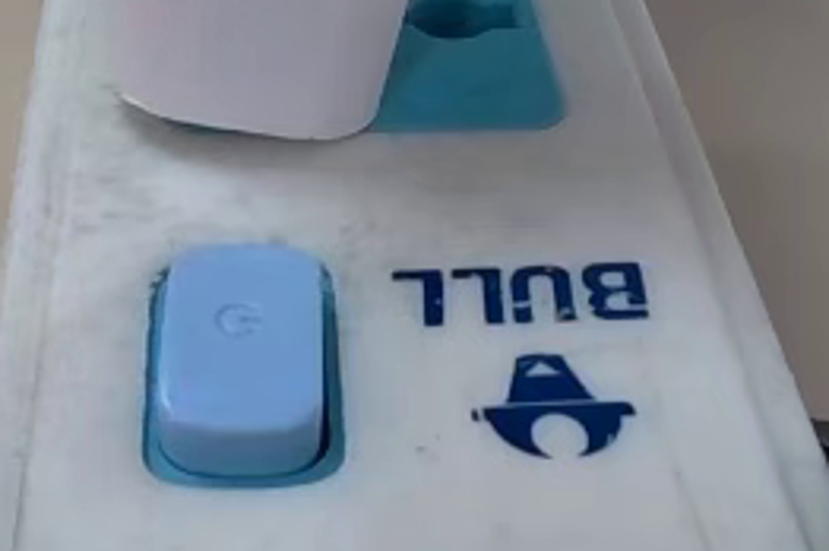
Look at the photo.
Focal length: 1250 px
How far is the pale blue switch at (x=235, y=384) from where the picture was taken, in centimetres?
Around 8 centimetres.

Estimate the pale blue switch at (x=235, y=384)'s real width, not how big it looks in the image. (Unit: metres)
Maybe 0.01 metres.

